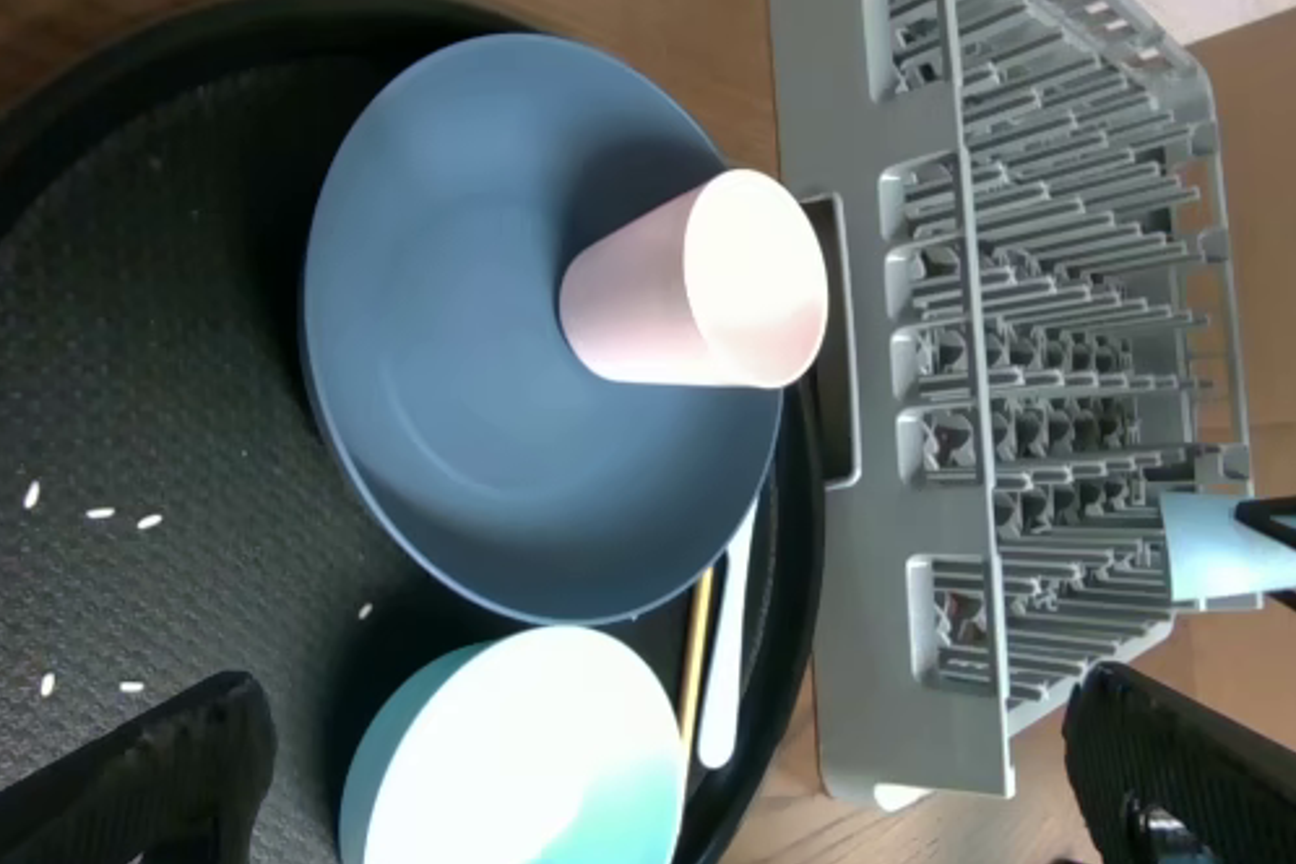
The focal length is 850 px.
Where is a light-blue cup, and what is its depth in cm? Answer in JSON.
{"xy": [519, 758], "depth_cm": 30.6}
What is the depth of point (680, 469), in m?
0.35
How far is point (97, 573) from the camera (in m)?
0.23
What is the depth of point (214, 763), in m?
0.08
